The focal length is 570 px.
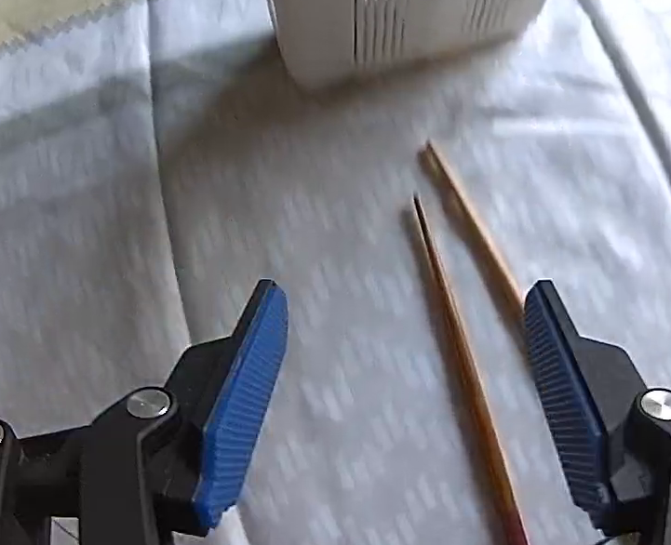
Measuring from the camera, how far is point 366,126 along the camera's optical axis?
26.7 cm

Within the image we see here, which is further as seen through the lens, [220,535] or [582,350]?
[220,535]

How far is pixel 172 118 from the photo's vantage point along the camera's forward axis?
0.896ft

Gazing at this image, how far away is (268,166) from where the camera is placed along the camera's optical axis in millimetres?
265

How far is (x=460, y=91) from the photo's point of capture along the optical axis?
0.882 feet

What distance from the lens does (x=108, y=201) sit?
26.4 centimetres

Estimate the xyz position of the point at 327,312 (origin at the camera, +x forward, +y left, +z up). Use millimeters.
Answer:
(249, 4, -18)

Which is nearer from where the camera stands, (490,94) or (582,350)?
(582,350)

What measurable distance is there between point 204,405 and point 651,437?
0.067 meters

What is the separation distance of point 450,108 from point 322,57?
0.069 meters

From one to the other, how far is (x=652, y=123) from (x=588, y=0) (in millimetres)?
85

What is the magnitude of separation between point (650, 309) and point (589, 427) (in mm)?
196

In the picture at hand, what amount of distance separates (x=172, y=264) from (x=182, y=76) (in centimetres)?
9.9

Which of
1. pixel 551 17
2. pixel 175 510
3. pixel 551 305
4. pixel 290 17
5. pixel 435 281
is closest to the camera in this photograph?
pixel 175 510

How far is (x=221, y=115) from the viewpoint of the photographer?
10.71 inches

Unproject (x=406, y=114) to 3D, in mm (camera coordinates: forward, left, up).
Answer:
(268, -34, 76)

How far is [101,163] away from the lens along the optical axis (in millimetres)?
269

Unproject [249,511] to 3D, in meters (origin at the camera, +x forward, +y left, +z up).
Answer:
(0.230, 0.038, -0.104)

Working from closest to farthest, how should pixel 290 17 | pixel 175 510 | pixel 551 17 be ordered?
1. pixel 175 510
2. pixel 290 17
3. pixel 551 17

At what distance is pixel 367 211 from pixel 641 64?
0.577 ft

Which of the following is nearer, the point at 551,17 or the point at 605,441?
the point at 605,441

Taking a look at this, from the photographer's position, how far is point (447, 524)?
22.5 cm

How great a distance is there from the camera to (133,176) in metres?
0.267
